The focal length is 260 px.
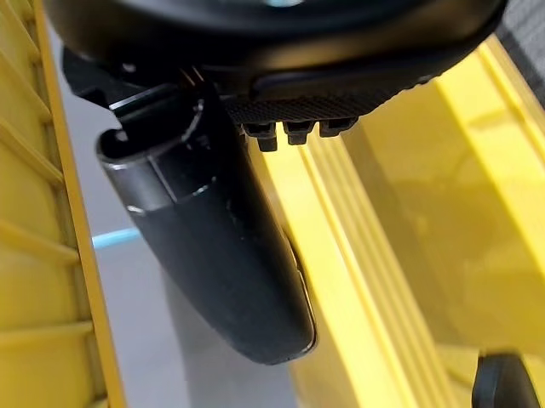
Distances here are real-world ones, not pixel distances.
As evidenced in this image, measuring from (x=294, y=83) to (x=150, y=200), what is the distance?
3.8 cm

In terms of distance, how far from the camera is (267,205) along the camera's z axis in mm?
67

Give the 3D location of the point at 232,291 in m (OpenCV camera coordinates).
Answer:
(-0.010, 0.021, 0.066)

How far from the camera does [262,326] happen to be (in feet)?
0.246

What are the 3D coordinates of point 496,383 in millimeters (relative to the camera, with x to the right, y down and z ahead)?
(153, 119, 171)

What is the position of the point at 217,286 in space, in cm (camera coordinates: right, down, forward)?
(-1.4, 1.9, 6.5)

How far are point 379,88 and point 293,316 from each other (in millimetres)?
65

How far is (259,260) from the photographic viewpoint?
6.4cm

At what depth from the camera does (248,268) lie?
64 millimetres

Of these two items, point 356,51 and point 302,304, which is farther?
point 302,304

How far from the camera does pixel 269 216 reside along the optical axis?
6.6cm

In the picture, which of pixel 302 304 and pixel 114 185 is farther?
pixel 302 304

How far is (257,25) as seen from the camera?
0.043 m

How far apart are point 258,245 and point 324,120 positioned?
53 millimetres

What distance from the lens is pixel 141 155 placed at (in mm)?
49

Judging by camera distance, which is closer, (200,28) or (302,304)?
(200,28)

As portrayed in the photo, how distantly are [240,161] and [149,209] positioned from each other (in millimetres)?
22

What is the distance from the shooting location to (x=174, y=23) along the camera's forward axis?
4.3cm

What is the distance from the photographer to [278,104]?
2.60 inches
